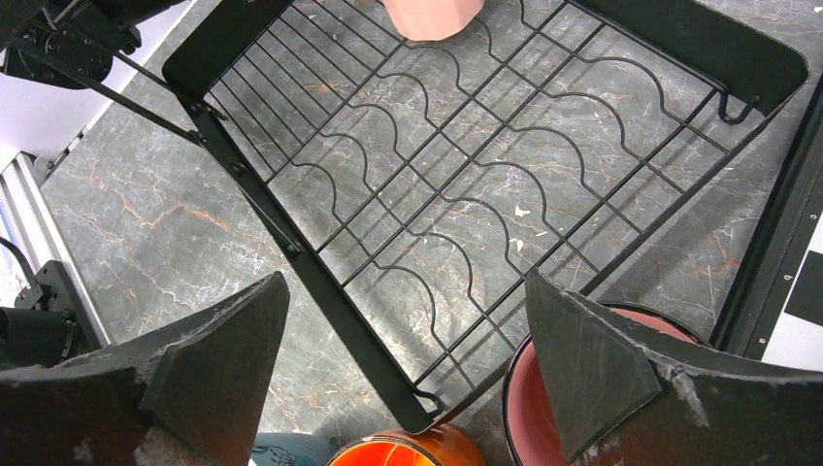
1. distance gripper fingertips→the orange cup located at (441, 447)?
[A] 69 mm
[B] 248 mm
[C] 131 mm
[C]
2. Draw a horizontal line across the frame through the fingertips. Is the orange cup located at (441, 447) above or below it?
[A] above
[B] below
[B]
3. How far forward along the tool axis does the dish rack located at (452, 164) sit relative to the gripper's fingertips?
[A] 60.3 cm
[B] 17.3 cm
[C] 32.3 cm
[B]
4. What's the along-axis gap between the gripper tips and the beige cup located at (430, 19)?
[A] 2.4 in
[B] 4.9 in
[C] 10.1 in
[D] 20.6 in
[C]
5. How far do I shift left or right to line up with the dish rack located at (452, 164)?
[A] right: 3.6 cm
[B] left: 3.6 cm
[A]
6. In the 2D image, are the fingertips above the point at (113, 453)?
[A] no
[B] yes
[B]
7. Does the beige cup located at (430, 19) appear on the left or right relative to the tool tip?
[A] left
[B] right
[B]
